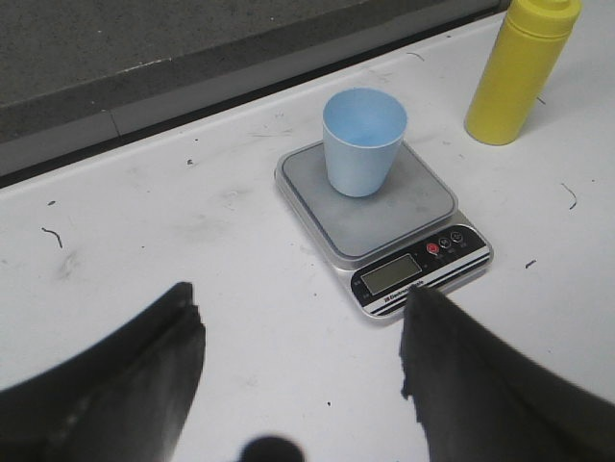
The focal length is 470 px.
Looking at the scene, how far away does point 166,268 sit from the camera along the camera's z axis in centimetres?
45.2

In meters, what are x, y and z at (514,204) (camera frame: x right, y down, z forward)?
(0.221, -0.005, 0.508)

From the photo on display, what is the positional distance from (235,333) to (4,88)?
12.75 inches

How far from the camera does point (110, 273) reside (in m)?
0.447

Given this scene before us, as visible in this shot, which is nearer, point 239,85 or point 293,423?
point 293,423

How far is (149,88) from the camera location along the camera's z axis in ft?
1.655

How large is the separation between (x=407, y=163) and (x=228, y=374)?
270 millimetres

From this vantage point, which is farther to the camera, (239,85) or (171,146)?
(239,85)

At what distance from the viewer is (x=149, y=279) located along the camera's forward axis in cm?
44.4

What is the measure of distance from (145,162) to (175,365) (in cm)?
47.0

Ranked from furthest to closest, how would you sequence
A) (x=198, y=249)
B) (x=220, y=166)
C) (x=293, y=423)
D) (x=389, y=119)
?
(x=220, y=166) → (x=198, y=249) → (x=389, y=119) → (x=293, y=423)

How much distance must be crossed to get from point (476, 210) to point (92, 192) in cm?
40.8

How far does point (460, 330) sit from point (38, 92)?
1.576 feet

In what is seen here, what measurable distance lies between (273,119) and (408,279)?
0.269 metres

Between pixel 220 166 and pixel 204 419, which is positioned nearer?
pixel 204 419

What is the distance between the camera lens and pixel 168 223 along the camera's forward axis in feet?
1.586

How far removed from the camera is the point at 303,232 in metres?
0.480

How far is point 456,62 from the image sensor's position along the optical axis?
0.660 m

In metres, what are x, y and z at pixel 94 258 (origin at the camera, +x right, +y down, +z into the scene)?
(-0.206, 0.047, 0.457)

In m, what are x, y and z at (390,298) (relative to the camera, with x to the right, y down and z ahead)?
(0.072, 0.078, 0.414)

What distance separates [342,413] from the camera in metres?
0.376

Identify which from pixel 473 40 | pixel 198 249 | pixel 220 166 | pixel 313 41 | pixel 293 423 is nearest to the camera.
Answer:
pixel 293 423

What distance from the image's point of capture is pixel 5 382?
15.11 inches
